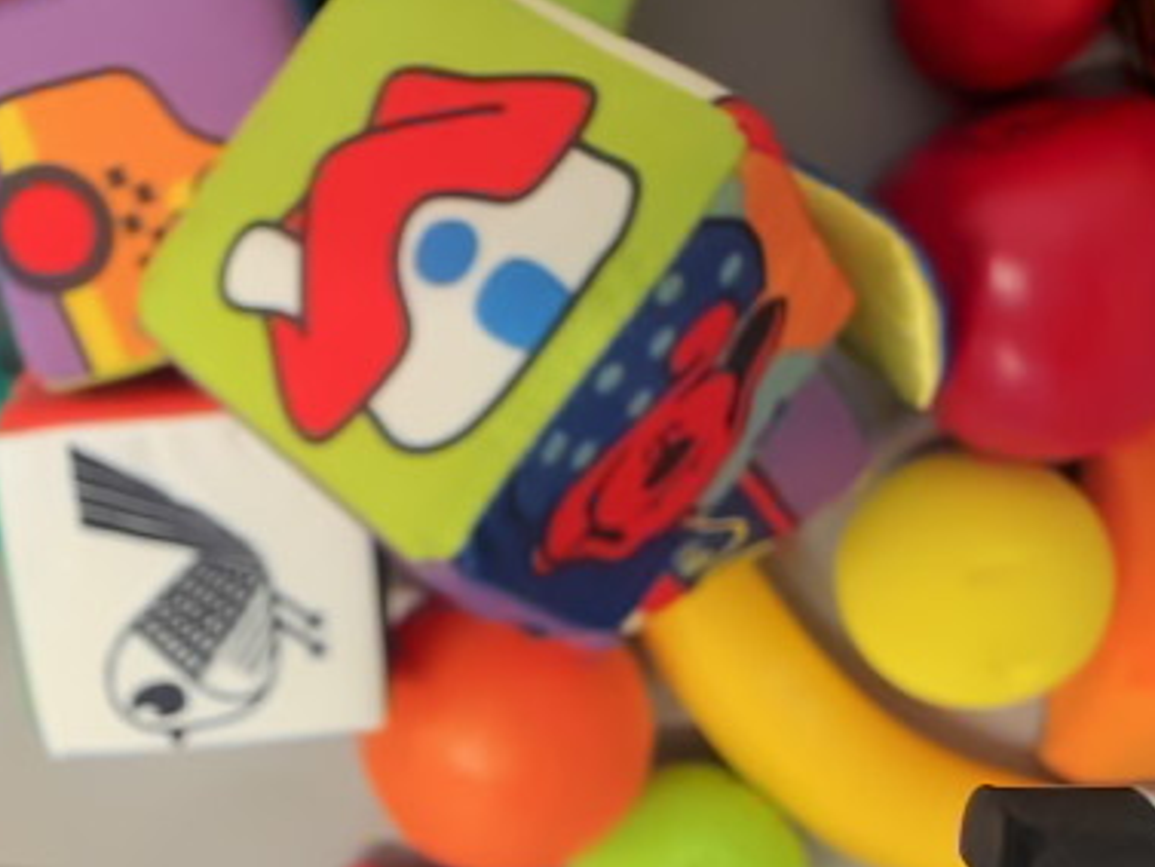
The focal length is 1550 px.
In a depth map where nearer surfaces are rendered brighter, which of the yellow ball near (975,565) or the soft fabric cube near (500,268) would appear brighter? Answer: The soft fabric cube.
Would choosing the yellow ball be an error if the request was for whichever of the yellow ball and the soft fabric cube near (500,268) is further left in the image? Answer: Yes.
Sliding the camera sideways to get the yellow ball out of the shot quickest, which way should it move, right or left? Answer: Left.
If you swept your eyes up from the bottom edge of the picture, which of the soft fabric cube near (500,268) or the yellow ball would you come to first? Answer: The yellow ball.
